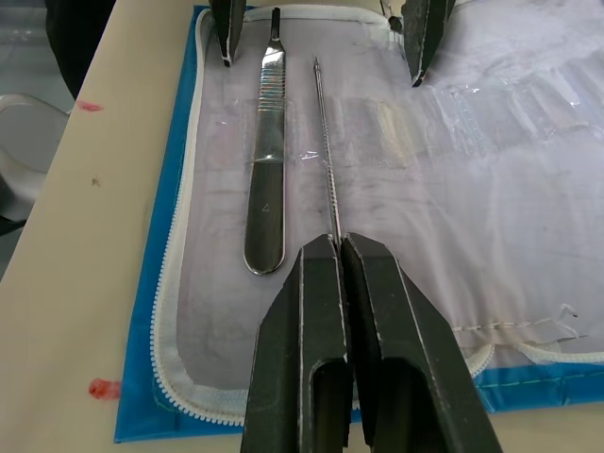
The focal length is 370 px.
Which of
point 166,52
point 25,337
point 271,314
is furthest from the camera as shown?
point 166,52

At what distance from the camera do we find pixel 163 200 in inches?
4.54

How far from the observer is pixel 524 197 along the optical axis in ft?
0.40

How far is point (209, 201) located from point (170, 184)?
1.6 cm

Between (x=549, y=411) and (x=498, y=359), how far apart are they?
1.6 centimetres

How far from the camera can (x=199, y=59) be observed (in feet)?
0.47

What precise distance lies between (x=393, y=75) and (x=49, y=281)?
14.2 cm

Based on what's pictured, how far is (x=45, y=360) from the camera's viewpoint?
92 mm

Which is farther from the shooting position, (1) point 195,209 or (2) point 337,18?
(2) point 337,18

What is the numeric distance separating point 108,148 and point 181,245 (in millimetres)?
49

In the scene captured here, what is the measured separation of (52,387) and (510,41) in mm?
207

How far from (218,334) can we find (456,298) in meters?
0.07

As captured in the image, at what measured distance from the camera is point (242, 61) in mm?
147

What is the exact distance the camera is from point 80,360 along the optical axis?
9.3 centimetres

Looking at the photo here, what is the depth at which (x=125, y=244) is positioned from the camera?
109 millimetres

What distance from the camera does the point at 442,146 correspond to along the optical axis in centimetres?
13.3

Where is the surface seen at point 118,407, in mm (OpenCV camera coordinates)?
(-44, 44, 87)

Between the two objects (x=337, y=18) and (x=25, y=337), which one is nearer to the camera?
(x=25, y=337)

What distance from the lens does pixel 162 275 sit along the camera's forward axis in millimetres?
103

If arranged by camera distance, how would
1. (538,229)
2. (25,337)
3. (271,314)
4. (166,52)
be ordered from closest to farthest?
(271,314) → (25,337) → (538,229) → (166,52)

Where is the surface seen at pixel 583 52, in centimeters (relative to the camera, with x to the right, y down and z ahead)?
(12.1, -7.4, 15.7)

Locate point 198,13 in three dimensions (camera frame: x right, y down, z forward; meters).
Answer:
(-0.047, -0.096, 0.167)
